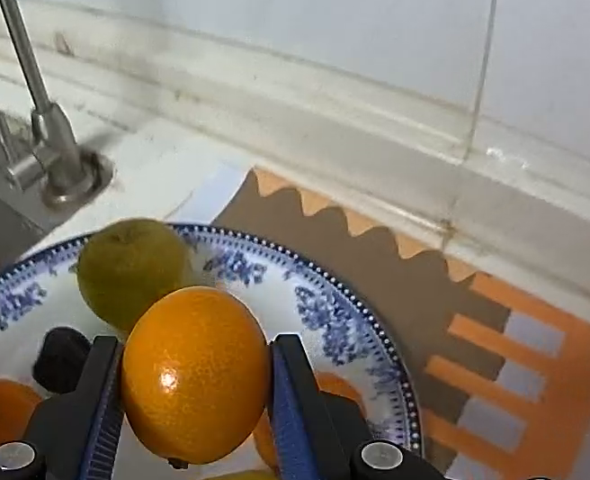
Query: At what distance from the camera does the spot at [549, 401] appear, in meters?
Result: around 0.217 meters
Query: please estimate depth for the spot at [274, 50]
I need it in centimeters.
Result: around 29.9 centimeters
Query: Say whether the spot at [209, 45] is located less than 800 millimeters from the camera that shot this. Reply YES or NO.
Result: YES
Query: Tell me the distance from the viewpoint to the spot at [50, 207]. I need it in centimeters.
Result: around 32.7 centimeters
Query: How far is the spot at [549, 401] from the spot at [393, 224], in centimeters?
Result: around 11.9 centimeters
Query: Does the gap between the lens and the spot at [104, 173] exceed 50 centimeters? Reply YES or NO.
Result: NO
